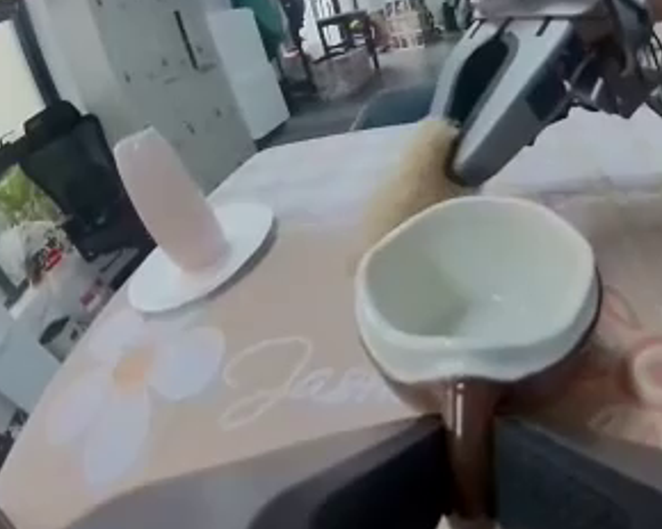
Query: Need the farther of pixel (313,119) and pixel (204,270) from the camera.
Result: pixel (313,119)
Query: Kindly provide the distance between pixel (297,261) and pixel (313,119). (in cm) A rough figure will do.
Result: 276 cm
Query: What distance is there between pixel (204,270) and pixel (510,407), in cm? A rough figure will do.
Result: 29 cm
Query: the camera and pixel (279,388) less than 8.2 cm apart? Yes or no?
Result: no
